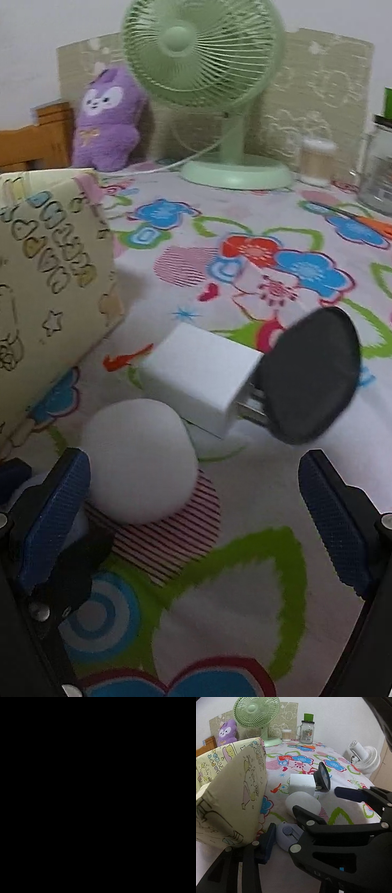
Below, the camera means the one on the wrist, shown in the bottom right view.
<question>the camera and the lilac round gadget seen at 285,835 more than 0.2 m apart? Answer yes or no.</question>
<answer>no</answer>
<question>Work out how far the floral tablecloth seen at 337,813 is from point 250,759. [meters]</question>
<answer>approximately 0.155 m</answer>
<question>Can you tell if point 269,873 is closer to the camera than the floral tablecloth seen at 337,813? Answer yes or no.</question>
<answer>yes</answer>
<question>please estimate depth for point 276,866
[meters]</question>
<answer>approximately 0.087 m</answer>
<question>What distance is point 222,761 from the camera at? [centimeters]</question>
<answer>approximately 13.8 cm</answer>
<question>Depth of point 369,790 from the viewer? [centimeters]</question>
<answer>approximately 10.2 cm</answer>
